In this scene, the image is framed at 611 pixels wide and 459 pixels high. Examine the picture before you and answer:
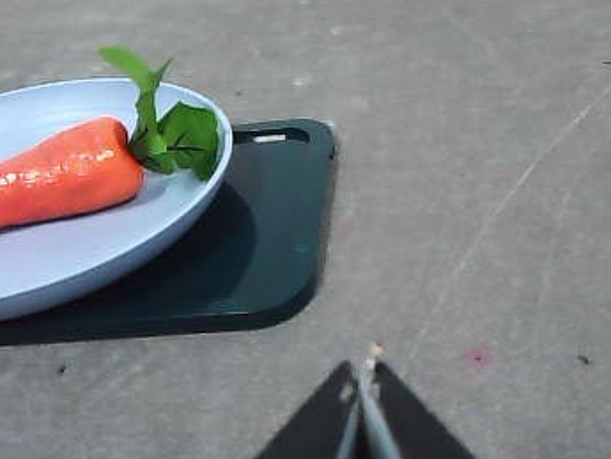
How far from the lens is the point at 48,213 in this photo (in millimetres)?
375

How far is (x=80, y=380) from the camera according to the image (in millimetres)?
310

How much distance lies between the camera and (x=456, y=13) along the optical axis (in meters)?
0.559

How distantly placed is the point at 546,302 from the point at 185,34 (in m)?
0.387

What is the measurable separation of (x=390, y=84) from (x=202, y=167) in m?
0.153

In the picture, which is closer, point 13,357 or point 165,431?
point 165,431

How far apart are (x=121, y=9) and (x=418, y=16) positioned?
0.253 meters

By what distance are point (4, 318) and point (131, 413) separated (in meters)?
0.072

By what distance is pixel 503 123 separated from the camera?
0.421m

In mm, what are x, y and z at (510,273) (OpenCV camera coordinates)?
(84, 18, 321)

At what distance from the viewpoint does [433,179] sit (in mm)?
387

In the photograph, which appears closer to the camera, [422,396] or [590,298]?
[422,396]

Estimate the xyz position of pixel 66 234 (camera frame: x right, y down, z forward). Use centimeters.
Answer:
(-10.9, 0.2, 37.7)

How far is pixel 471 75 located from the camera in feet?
1.563

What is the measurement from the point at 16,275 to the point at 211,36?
28.6 centimetres

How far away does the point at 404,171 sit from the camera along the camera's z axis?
1.304 ft

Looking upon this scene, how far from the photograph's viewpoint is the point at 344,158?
416mm

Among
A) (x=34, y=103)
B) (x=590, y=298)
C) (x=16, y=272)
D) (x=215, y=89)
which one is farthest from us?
(x=215, y=89)

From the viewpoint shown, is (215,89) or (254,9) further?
(254,9)

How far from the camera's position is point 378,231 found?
35.9cm

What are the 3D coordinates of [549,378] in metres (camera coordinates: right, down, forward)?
(0.085, 0.052, 0.273)

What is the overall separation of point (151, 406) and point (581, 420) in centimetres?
15.0

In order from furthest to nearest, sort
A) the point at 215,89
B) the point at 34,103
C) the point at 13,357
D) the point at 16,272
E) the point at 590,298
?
the point at 215,89, the point at 34,103, the point at 16,272, the point at 13,357, the point at 590,298
